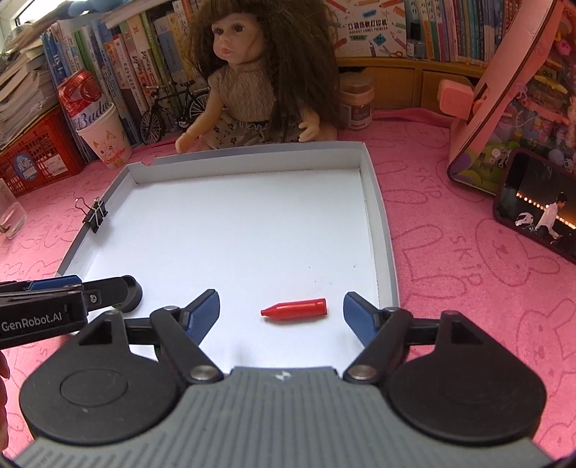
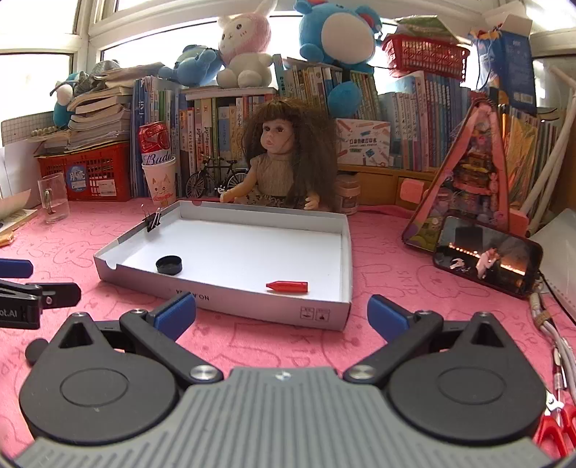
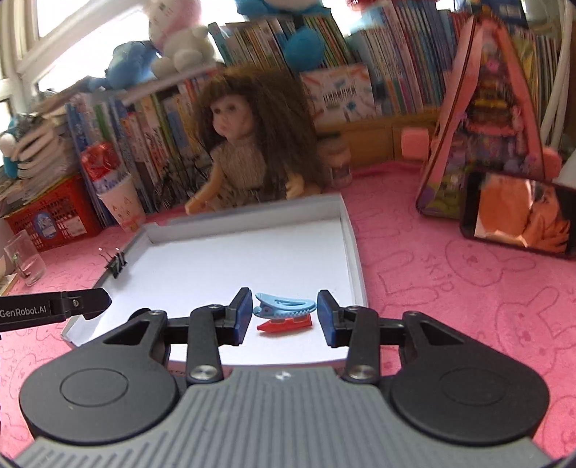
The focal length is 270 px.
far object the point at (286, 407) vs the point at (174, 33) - The point at (174, 33)
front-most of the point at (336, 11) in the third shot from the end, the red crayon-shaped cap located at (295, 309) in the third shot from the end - The red crayon-shaped cap located at (295, 309) in the third shot from the end
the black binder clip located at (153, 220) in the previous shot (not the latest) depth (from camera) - 392 millimeters
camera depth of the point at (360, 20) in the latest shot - 409 millimeters
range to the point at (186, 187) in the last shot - 499 millimeters
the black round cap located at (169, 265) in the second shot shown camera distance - 319 millimeters
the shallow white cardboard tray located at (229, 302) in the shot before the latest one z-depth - 250 millimeters
